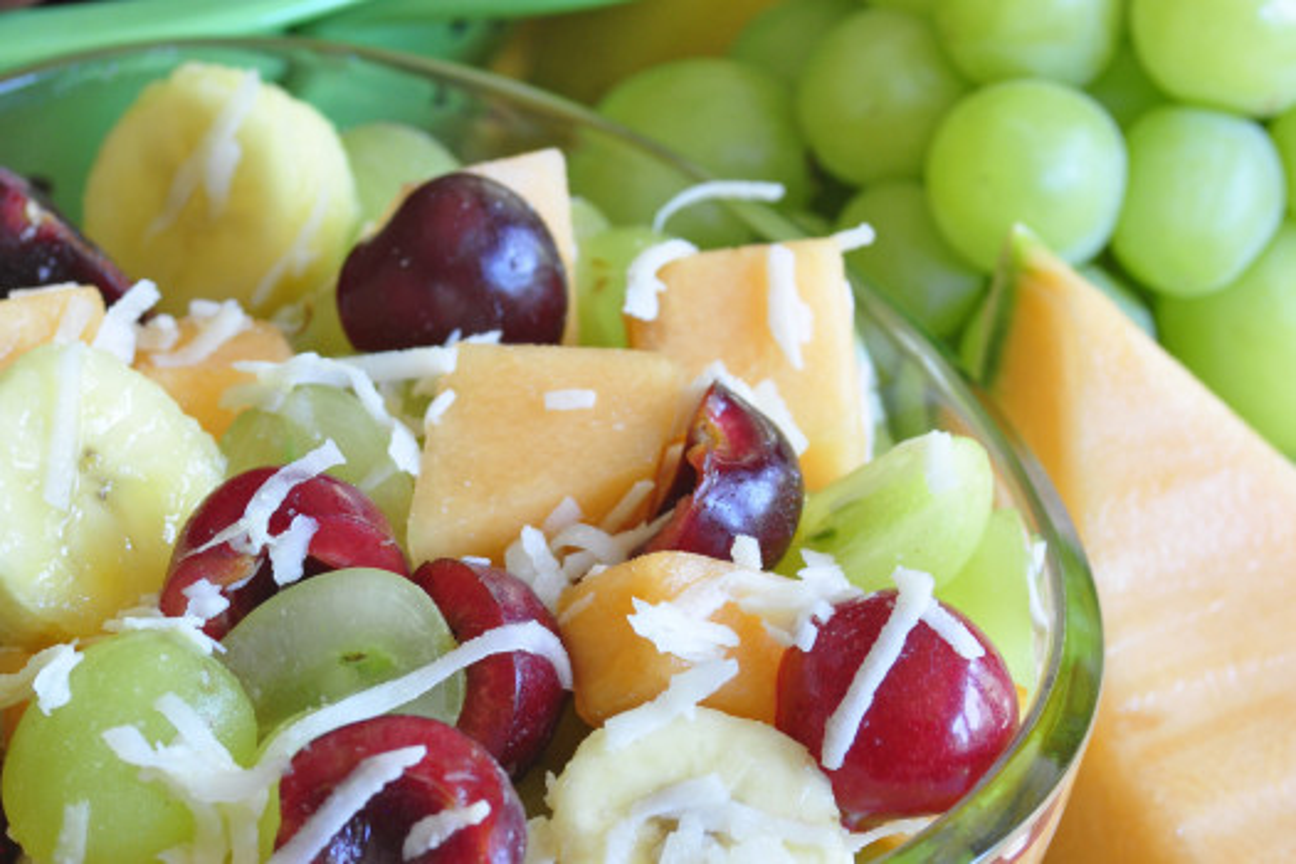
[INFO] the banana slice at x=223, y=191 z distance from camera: 0.32 meters
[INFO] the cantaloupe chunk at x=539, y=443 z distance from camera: 0.27 meters
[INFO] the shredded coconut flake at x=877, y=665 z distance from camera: 0.24 meters
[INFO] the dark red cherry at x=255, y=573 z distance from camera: 0.25 meters
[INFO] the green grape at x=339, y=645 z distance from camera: 0.24 meters
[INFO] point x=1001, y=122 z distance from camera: 0.36 meters
